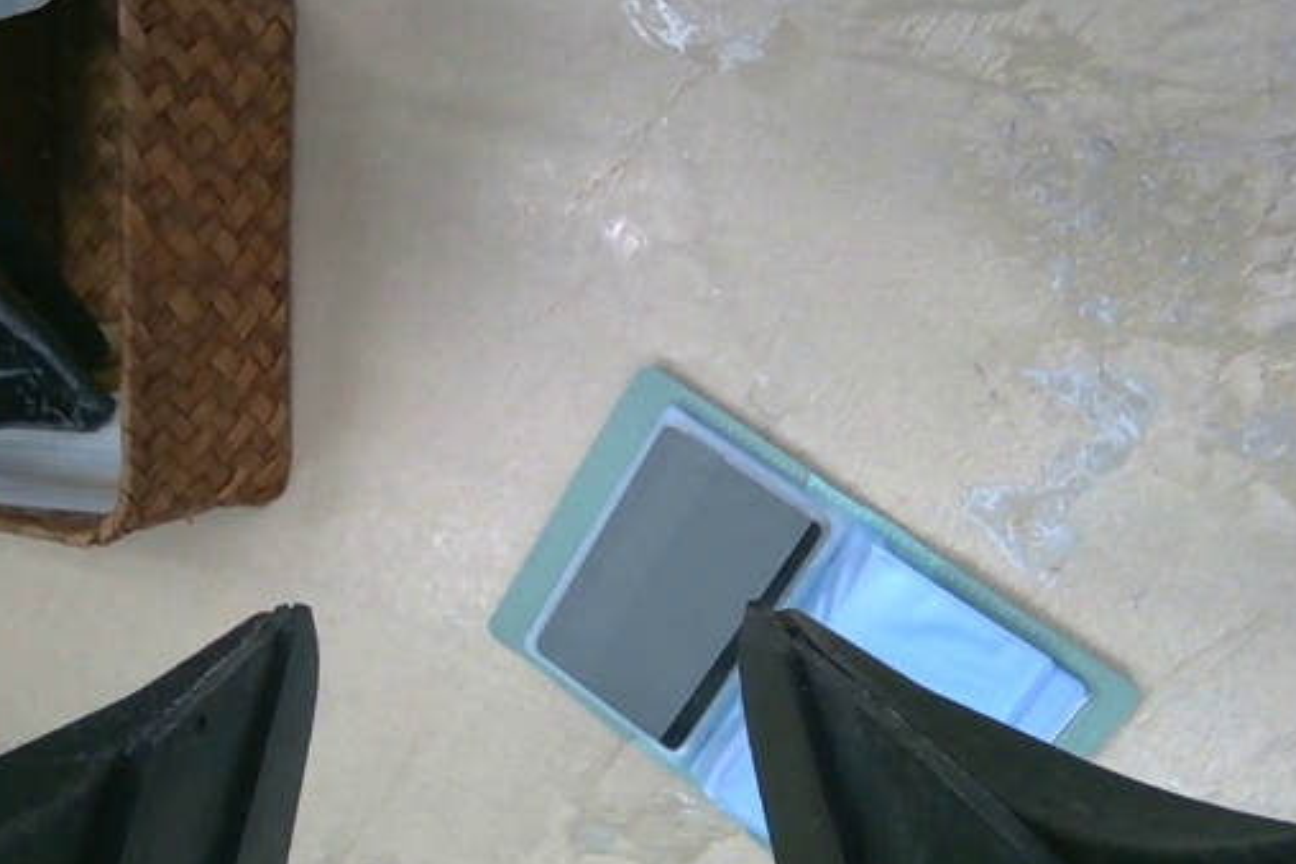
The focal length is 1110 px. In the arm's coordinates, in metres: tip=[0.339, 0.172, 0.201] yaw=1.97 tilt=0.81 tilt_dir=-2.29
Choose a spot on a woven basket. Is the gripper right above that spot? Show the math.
Woven basket: pixel (129, 80)
Going straight down, the gripper lands at: (796, 487)
Gap right in the image ≈ -0.170 m
Gap up in the image ≈ 0.115 m
Image right, in the arm's axes = (cos(yaw), sin(yaw)) = (cos(1.97), sin(1.97)) = (-0.389, 0.921)
Image up, in the arm's axes = (-sin(yaw), cos(yaw)) = (-0.921, -0.389)
Move = gap right × image right + gap up × image up = -0.170 × (-0.389, 0.921) + 0.115 × (-0.921, -0.389) = (-0.040, -0.201) m
New position = tip + move = (0.339, 0.172) + (-0.040, -0.201) = (0.299, -0.029) m
Distance to move = √((-0.040)² + (-0.201)²) = 0.205 m
Lined up (within 0.02 m)? 0.205 ≥ 0.02, so no
